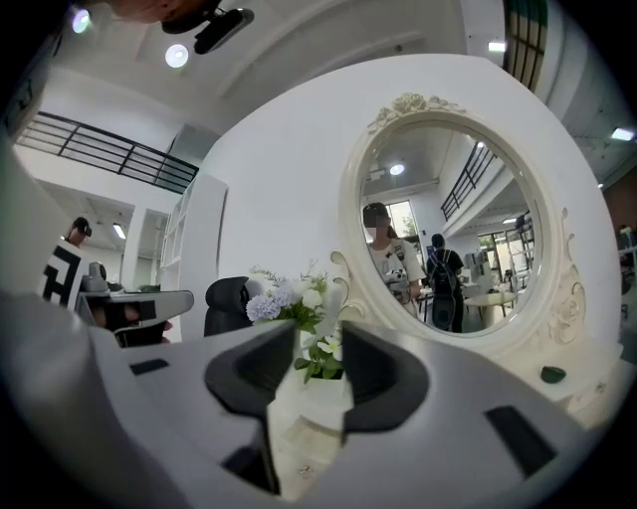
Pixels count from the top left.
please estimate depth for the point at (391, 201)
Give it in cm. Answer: 34.7 cm
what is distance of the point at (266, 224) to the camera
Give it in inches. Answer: 25.0 in
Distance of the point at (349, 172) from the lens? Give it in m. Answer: 0.369 m
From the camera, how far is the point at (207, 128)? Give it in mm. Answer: 2526 mm
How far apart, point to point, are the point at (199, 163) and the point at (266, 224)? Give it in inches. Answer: 164.2 in
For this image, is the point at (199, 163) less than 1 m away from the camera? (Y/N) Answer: N
